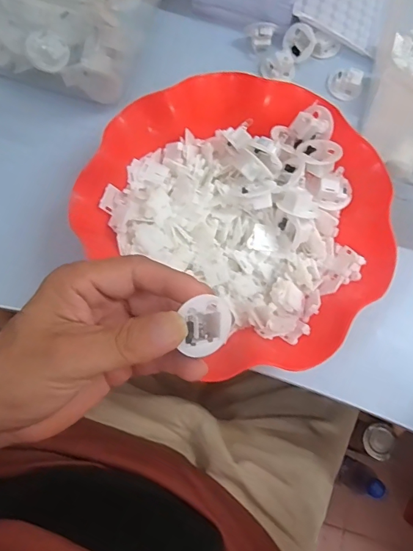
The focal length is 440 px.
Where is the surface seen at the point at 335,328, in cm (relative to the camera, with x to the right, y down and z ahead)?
(8.7, 3.6, 30.0)

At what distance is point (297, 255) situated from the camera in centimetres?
34.1

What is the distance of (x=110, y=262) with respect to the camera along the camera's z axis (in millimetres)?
232

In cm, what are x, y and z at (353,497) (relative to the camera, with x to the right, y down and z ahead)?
(33.4, 50.4, 100.6)

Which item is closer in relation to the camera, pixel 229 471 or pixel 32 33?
pixel 32 33

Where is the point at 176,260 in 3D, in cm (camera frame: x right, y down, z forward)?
(-2.2, -1.1, 33.5)

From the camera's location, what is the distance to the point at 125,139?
0.337m

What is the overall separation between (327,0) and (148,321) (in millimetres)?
372

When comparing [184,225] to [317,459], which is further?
[317,459]

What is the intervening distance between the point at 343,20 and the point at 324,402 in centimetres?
39.2

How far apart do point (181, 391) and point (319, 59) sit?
386mm

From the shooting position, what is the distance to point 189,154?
349 mm

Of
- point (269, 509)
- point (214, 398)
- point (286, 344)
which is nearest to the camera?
point (286, 344)

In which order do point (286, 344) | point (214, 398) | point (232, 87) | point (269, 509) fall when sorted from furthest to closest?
1. point (214, 398)
2. point (269, 509)
3. point (232, 87)
4. point (286, 344)

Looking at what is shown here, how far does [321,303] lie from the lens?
0.318 metres

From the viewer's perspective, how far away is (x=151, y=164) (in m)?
0.347

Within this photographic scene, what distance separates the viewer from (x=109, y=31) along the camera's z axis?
360mm

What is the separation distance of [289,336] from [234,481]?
0.595 feet

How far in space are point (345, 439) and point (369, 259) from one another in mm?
260

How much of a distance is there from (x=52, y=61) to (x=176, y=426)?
345 millimetres

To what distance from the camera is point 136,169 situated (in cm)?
34.1

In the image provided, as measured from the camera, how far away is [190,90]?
34.0 centimetres
